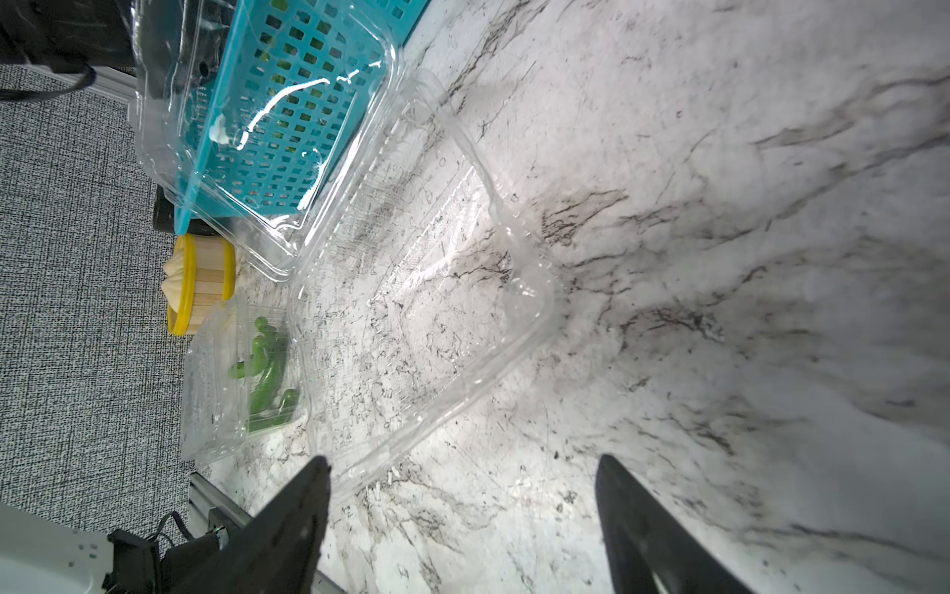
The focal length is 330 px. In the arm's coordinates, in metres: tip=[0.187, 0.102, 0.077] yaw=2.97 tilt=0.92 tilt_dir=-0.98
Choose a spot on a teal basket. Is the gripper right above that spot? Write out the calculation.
Teal basket: pixel (272, 120)
Going straight down, the gripper lands at: (570, 431)
Offset right in the picture ≈ -0.193 m
Offset up in the picture ≈ 0.188 m
Picture right, in the arm's axes = (cos(yaw), sin(yaw)) = (cos(2.97), sin(2.97)) = (-0.985, 0.171)
Picture up, in the arm's axes = (-sin(yaw), cos(yaw)) = (-0.171, -0.985)
Move = offset right · picture right + offset up · picture up = -0.193 · (-0.985, 0.171) + 0.188 · (-0.171, -0.985) = (0.158, -0.218) m
Goal = tip + move = (0.187, 0.102) + (0.158, -0.218) = (0.345, -0.116) m
Distance to move = √(0.158² + (-0.218)²) = 0.269 m
Lined up (within 0.02 m)? 0.269 ≥ 0.02, so no
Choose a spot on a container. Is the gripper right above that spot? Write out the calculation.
Container: pixel (242, 370)
Going straight down, the gripper lands at: (570, 431)
Offset right in the picture ≈ -0.322 m
Offset up in the picture ≈ 0.008 m
Picture right, in the arm's axes = (cos(yaw), sin(yaw)) = (cos(2.97), sin(2.97)) = (-0.985, 0.171)
Picture up, in the arm's axes = (-sin(yaw), cos(yaw)) = (-0.171, -0.985)
Move = offset right · picture right + offset up · picture up = -0.322 · (-0.985, 0.171) + 0.008 · (-0.171, -0.985) = (0.316, -0.063) m
Goal = tip + move = (0.187, 0.102) + (0.316, -0.063) = (0.503, 0.039) m
Distance to move = √(0.316² + (-0.063)²) = 0.322 m
Lined up (within 0.02 m)? 0.322 ≥ 0.02, so no
